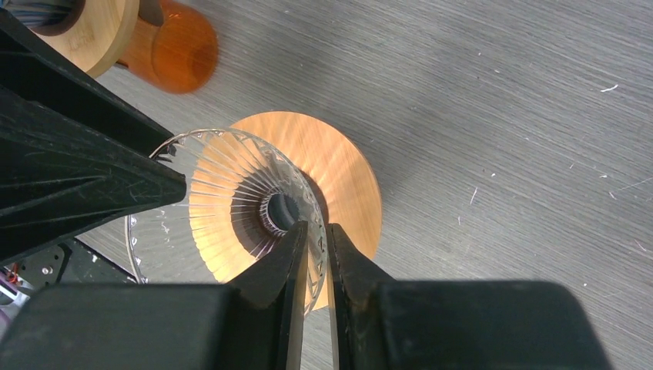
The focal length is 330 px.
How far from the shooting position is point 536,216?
0.968ft

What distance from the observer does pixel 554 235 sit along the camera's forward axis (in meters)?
0.294

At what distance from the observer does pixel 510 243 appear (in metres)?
0.302

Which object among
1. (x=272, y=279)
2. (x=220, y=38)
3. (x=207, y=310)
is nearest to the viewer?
(x=207, y=310)

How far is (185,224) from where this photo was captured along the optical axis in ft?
0.674

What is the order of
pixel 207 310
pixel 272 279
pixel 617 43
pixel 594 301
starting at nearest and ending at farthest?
pixel 207 310 < pixel 272 279 < pixel 617 43 < pixel 594 301

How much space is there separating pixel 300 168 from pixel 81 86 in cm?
10.6

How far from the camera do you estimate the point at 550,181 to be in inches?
11.42

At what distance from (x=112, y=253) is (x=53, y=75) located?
348mm

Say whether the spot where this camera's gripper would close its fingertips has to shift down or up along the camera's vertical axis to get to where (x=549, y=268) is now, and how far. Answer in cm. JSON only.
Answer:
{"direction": "down", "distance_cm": 5.3}

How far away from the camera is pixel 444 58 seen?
29.9 centimetres

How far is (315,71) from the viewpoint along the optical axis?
0.326 metres

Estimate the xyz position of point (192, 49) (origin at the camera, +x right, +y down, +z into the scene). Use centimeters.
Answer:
(-13.4, -14.3, 34.0)

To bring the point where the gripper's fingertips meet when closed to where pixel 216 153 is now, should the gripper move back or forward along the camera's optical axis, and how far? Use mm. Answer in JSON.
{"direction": "forward", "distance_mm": 39}

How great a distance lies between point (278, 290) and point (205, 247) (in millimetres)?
149

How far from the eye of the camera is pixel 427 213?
1.037 ft

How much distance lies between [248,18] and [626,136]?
358mm

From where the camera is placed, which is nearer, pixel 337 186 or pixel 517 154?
pixel 337 186

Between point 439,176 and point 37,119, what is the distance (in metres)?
0.288

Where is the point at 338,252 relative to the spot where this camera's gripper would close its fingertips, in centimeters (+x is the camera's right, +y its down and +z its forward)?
(0.8, 0.2, -4.5)

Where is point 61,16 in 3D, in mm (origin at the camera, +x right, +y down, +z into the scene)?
(-171, -113, 216)

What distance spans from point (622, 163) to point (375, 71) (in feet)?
0.736

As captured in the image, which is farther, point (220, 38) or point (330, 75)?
point (220, 38)

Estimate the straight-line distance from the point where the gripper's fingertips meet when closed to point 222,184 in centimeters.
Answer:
7.8

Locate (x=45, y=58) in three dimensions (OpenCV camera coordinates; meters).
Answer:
(-0.097, -0.045, 0.115)

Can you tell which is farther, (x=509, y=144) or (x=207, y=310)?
(x=509, y=144)

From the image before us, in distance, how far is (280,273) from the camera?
8.7cm
